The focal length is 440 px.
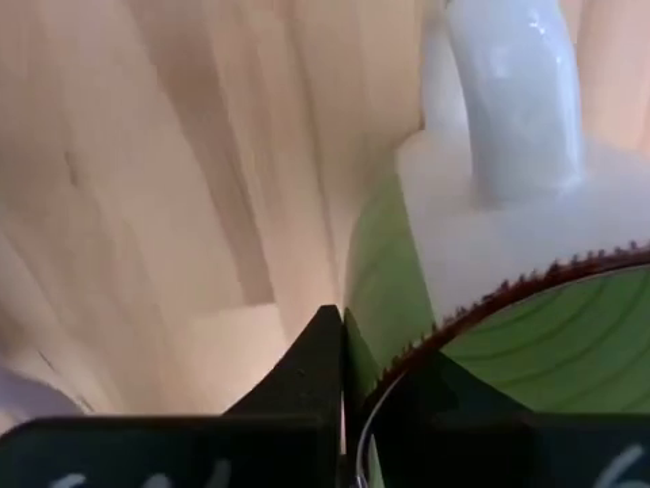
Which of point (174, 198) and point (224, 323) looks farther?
point (224, 323)

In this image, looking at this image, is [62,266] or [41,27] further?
[62,266]

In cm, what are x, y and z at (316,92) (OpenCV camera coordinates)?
(-0.3, -4.9, 14.3)

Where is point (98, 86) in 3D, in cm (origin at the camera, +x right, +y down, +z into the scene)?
(-7.2, -5.0, 13.6)

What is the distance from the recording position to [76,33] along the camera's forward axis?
128 mm

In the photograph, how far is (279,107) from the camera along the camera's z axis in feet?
0.47

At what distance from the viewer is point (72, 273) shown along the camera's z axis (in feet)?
0.55

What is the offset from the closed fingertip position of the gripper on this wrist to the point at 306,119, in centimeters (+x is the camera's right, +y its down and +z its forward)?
(-1.4, -6.1, 3.7)

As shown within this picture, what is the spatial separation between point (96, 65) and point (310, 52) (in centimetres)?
6.6

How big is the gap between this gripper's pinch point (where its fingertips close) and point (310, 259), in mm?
68

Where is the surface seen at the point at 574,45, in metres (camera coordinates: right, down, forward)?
(0.080, -0.064, 0.142)

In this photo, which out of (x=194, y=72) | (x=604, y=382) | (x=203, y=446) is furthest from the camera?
(x=194, y=72)

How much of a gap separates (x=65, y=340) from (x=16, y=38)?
4.71 inches

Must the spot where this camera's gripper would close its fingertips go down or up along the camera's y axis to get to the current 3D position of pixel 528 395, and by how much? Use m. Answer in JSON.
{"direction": "down", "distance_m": 0.021}

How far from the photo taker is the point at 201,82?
0.14m

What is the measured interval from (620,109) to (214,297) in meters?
0.17

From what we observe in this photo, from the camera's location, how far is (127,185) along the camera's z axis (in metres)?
0.15

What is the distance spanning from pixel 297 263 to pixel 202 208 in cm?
4.3

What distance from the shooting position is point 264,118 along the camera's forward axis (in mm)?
145

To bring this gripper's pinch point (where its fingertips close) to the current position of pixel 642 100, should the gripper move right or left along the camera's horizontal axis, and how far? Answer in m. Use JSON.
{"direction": "right", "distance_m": 0.102}

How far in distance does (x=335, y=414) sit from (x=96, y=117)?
128 mm

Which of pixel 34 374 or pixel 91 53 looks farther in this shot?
pixel 34 374

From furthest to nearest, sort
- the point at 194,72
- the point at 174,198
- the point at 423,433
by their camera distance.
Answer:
the point at 174,198
the point at 194,72
the point at 423,433

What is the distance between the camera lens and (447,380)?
68 mm

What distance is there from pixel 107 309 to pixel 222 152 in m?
0.09

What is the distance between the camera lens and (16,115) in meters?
0.14

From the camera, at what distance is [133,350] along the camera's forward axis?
191 millimetres
